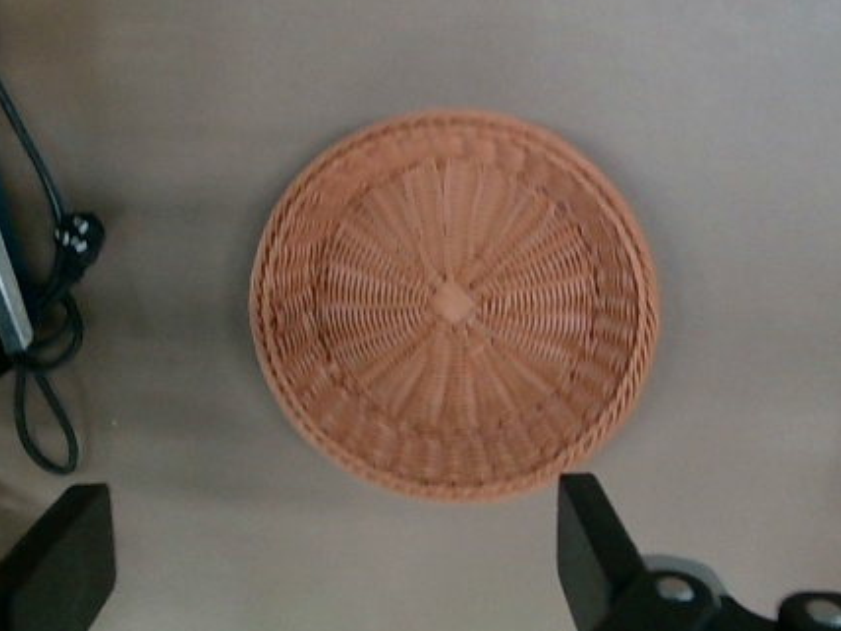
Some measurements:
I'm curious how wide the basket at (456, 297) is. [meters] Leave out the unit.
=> 0.291
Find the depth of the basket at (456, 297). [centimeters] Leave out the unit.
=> 58.5
